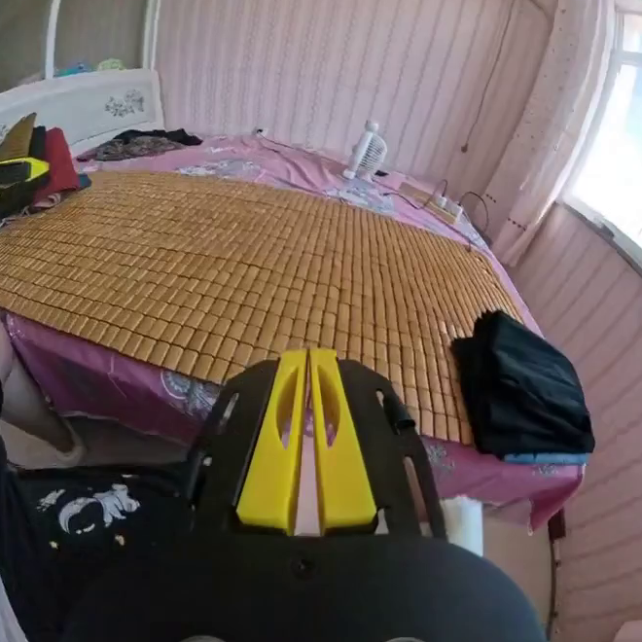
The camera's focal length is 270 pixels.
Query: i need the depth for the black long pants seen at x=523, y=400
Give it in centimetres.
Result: Estimated at 35.7 centimetres.
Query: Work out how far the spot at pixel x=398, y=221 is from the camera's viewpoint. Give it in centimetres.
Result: Its depth is about 97.2 centimetres.
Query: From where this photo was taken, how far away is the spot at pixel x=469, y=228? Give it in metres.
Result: 1.195 metres or so.
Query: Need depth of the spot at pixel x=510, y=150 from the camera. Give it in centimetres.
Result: Maybe 144.4 centimetres.
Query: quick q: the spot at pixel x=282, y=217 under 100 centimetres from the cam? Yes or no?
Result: Yes
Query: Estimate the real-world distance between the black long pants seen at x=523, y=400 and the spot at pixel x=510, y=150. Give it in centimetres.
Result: Close to 197.5 centimetres.
